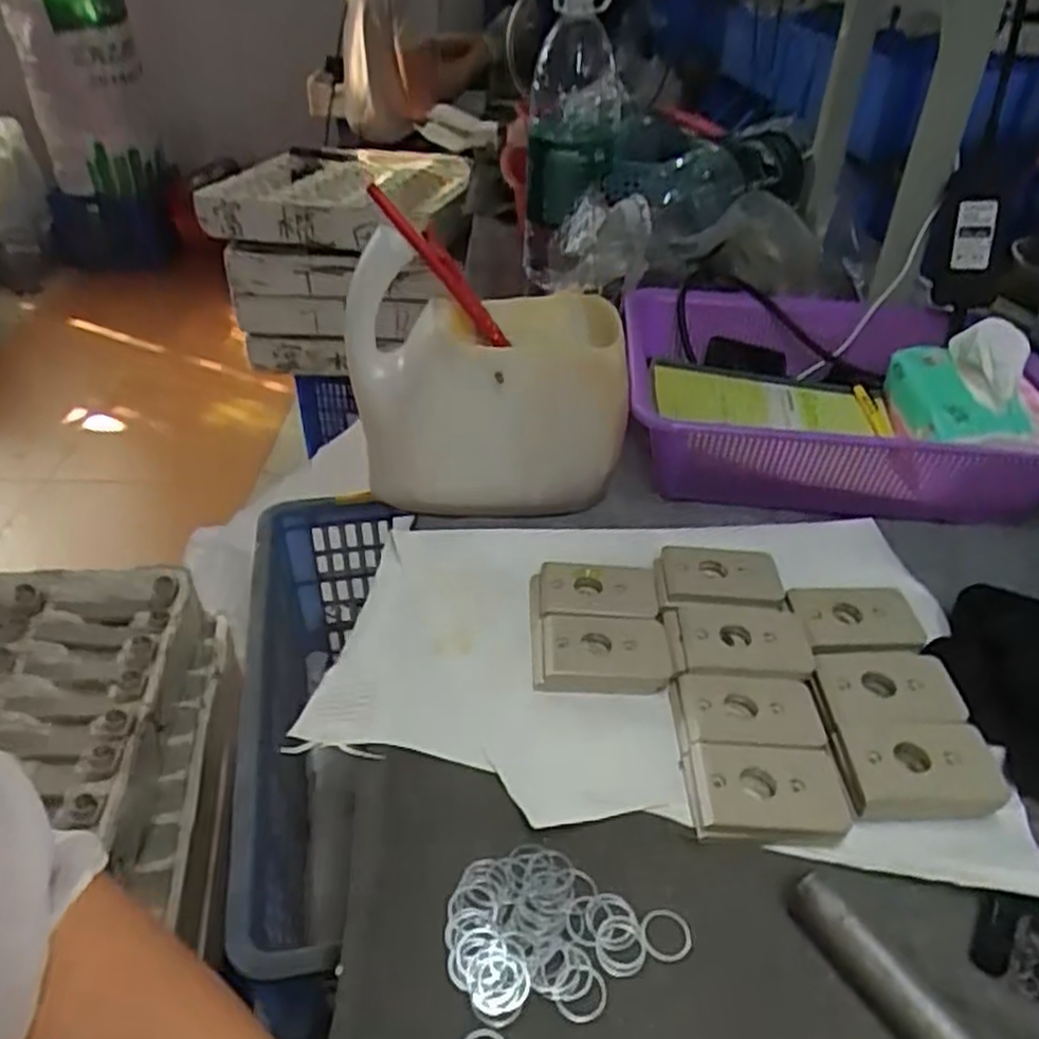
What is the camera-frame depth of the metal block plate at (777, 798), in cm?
43.4
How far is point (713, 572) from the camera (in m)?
0.54
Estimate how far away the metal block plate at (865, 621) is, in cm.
52.1
